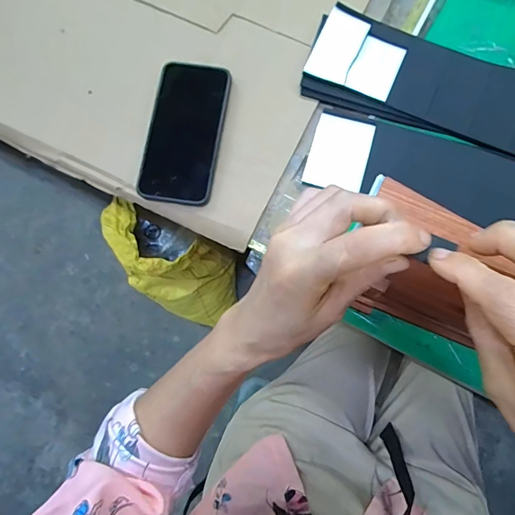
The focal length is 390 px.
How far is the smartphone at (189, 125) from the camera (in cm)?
43.0
